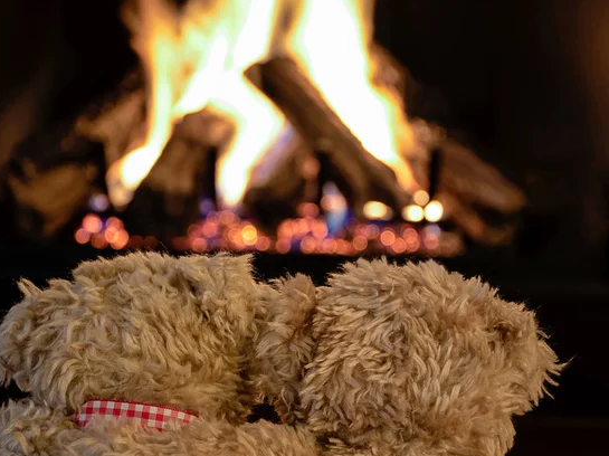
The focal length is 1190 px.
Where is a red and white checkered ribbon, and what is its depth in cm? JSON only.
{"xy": [132, 412], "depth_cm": 50.6}
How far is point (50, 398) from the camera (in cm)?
51.2
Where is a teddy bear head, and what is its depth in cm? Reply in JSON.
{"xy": [403, 358], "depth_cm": 49.8}
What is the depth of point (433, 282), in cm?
50.8
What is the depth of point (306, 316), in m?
0.513
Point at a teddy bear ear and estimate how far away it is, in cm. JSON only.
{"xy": [286, 343], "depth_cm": 50.9}
